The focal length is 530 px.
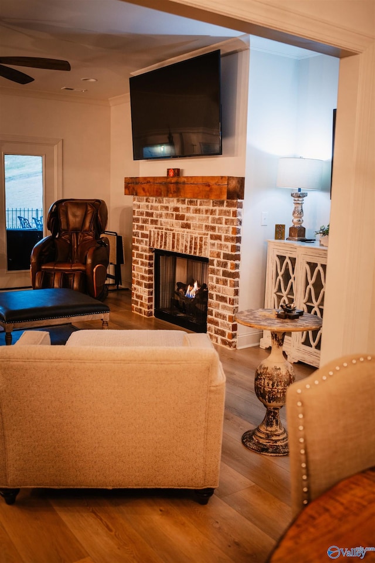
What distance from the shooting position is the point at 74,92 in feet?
23.6

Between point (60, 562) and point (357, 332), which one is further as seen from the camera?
point (357, 332)

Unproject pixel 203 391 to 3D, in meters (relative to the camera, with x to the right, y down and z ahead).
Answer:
(0.07, 0.46, 2.22)

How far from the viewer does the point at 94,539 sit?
212 cm

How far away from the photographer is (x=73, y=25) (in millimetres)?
4297

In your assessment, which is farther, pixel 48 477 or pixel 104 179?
pixel 104 179

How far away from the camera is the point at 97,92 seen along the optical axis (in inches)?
278

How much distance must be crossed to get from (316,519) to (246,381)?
115 inches

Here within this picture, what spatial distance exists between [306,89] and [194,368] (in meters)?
3.44

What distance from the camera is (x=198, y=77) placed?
4730 mm

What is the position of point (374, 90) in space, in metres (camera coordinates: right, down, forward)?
(1.00, -1.02, 2.85)

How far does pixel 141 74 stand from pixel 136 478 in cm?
453

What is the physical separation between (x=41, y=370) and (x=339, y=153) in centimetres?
196

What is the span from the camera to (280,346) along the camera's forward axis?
9.73 feet

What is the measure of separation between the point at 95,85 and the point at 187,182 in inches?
95.1

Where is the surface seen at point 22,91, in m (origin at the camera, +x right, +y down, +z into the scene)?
(-2.18, -2.50, 7.03)

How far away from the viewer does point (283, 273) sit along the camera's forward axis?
4602mm

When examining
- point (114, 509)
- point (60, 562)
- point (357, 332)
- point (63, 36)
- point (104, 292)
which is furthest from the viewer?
point (104, 292)

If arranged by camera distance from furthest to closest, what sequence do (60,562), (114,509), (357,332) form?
1. (357,332)
2. (114,509)
3. (60,562)

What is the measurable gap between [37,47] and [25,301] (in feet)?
8.13

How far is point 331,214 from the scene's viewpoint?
3.04m

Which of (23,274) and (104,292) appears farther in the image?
(23,274)

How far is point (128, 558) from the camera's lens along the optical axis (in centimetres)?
201
